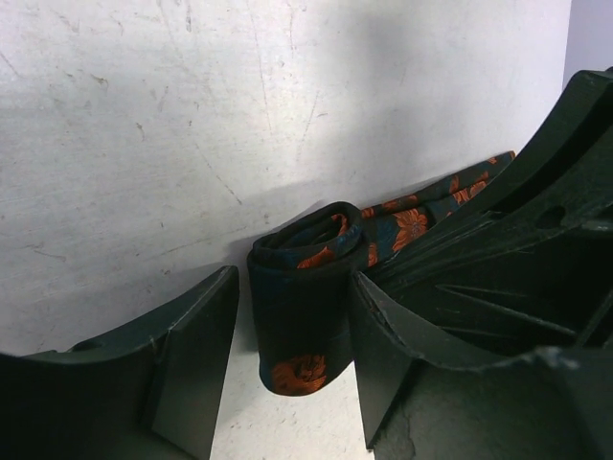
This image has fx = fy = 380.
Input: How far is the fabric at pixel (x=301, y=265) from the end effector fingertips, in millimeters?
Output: 12 mm
